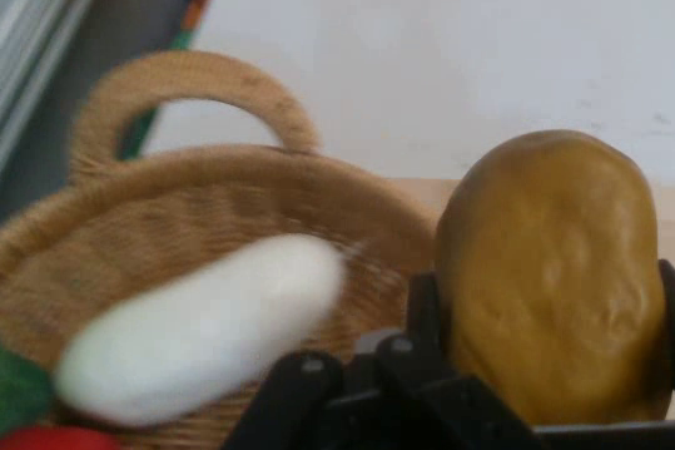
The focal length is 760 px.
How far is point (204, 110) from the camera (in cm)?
47.3
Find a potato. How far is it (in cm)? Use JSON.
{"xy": [550, 275], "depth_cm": 15.6}
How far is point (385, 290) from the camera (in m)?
0.379
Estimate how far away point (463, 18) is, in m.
0.507
